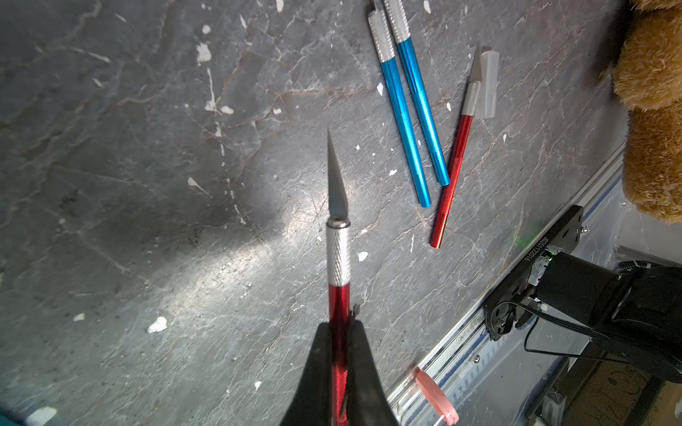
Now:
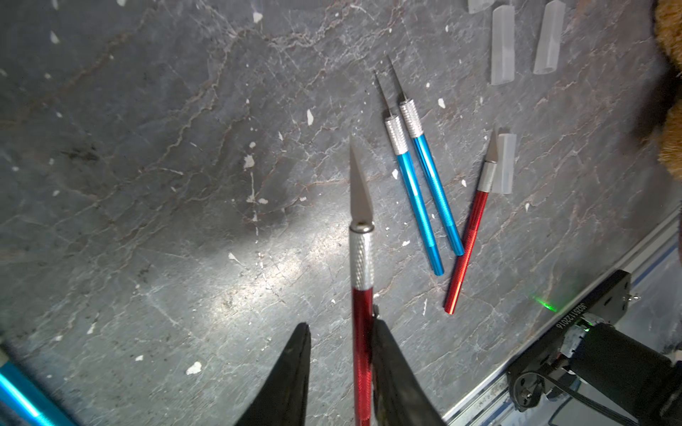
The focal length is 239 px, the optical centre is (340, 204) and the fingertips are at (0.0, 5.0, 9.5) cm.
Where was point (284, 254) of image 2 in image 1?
[259, 181]
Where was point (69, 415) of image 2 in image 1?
out of view
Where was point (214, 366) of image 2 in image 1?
[183, 321]
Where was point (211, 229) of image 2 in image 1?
[160, 144]
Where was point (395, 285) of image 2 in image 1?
[382, 220]
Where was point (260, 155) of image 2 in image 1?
[217, 45]
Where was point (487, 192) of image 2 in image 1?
[472, 116]
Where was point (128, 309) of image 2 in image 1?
[52, 253]
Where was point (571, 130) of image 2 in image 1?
[544, 58]
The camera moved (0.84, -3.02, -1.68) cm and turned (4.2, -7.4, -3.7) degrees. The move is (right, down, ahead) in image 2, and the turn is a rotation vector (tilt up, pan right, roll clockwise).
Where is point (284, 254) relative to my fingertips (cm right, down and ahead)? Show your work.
Match in image 1: (259, 181)
Lens distortion: small
Corrected for the turn = (259, 181) rotated by (-4.2, 7.4, 3.7) degrees = (293, 195)
Disparity in y = 195 - 254 = -59 px
Pixels from centre = 195 - 204 = -9 px
Depth = (focal length * move down - pixels from centre * move ahead) / disparity = (239 * (-3.02) - (-9) * (-1.68)) / (-59) = (-721.78 - 15.12) / (-59) = -736.9 / (-59) = 12.5 cm
Right of the camera = (x - centre x) * depth / focal length = (284 - 340) * 12.5 / 239 = -2.9 cm
Down from the camera = (y - centre y) * depth / focal length = (254 - 204) * 12.5 / 239 = 2.6 cm
From the fingertips = (right, down, depth) - fingertips = (-2.9, 2.6, 12.5) - (0.0, 5.0, 9.5) = (-2.9, -2.4, 3.0) cm
Between the fingers? no
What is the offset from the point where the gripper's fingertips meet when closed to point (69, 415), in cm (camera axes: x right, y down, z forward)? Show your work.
Match in image 1: out of view, so can't triangulate
Depth ~ 11.6 cm
Right of the camera ~ -13.2 cm
Down from the camera ~ 9.6 cm
From the fingertips = (right, down, depth) - fingertips = (-13.2, 9.6, 11.6) - (0.0, 5.0, 9.5) = (-13.2, 4.6, 2.1) cm
Between the fingers? no
